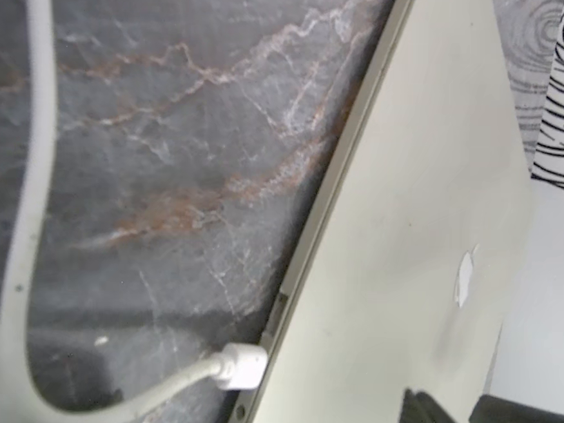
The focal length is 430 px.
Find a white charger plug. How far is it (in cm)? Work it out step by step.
Pixel: (240, 364)
Endpoints: (237, 390), (243, 344)
Span in the image = √((243 − 237)² + (390 − 344)²) = 46 px
True span ≈ 1.2 cm
Depth = focal length × true span / span in the image = 430 × 1.2 / 46 = 11.2 cm
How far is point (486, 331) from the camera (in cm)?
31.7
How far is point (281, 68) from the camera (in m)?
0.12
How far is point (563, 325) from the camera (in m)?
0.44
